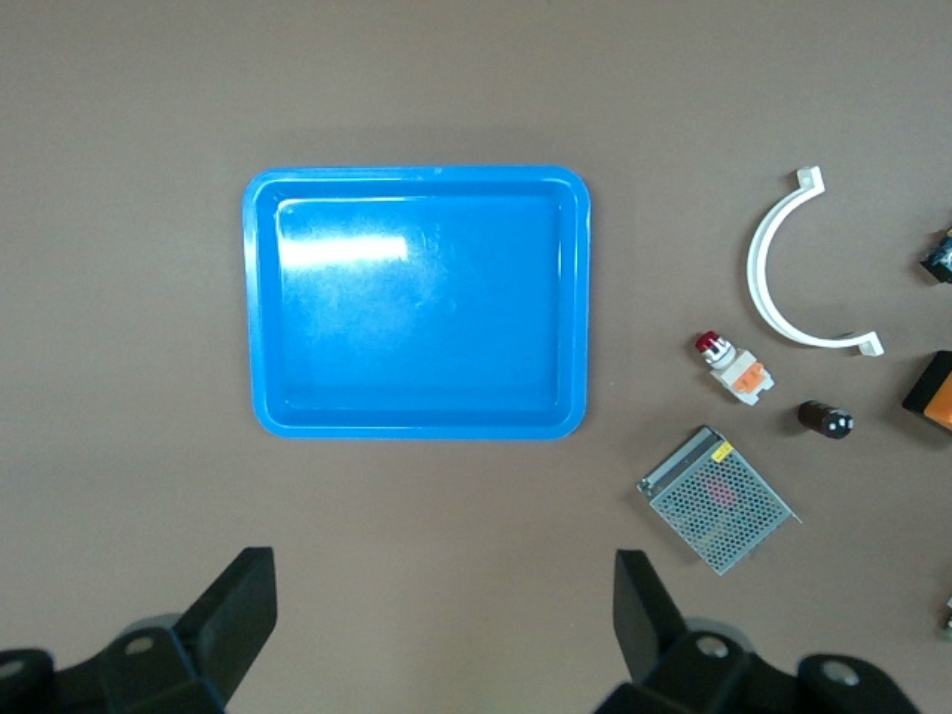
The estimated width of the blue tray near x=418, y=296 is 33.2 cm.
